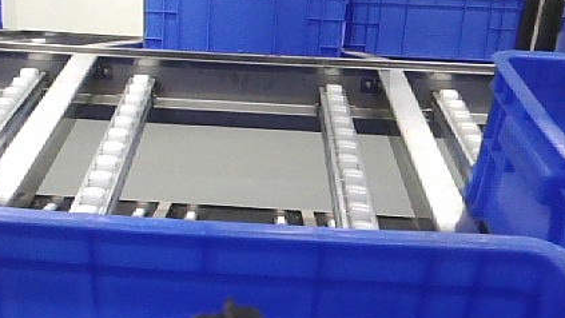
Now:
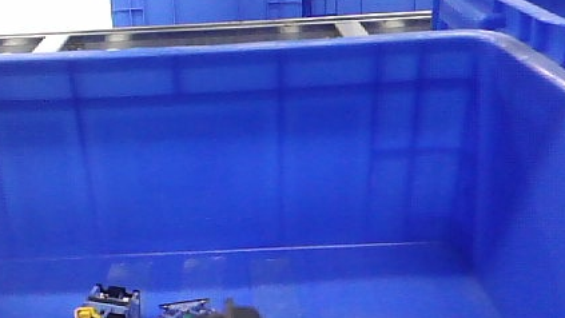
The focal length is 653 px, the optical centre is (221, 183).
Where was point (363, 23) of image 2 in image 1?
[408, 73]
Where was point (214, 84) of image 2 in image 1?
[245, 267]
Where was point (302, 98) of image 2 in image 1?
[341, 289]
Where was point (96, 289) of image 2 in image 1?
out of view
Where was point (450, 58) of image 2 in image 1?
[512, 269]
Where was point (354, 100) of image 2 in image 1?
[398, 297]
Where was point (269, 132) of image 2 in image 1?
[300, 316]
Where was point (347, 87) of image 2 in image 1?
[393, 284]
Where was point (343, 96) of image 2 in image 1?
[387, 292]
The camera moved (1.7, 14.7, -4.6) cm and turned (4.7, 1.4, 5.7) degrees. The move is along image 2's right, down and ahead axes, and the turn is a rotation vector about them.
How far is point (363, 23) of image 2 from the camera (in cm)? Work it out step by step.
Match in image 1: (408, 73)
Lens distortion: small
Corrected for the turn = (408, 73) rotated by (-4.7, -1.4, -5.7) degrees = (380, 111)
Disparity in y = 111 - 23 = 88 px
Pixels from centre = 111 - 183 = -72 px
Depth = (focal length * move down - pixels from centre * move ahead) / disparity = (653 * 14.7 - (-72) * (-4.6)) / 88 = (9599.1 - 331.2) / 88 = 9267.9 / 88 = 105.3 cm
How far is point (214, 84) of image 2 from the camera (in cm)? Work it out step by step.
Match in image 1: (245, 267)
Lens distortion: small
Corrected for the turn = (245, 267) rotated by (-4.7, -1.4, -5.7) degrees = (240, 320)
Disparity in y = 320 - 84 = 236 px
Pixels from centre = 320 - 183 = 137 px
Depth = (focal length * move down - pixels from centre * move ahead) / disparity = (653 * 14.7 - 137 * (-4.6)) / 236 = (9599.1 - (-630.2)) / 236 = 10229.3 / 236 = 43.3 cm
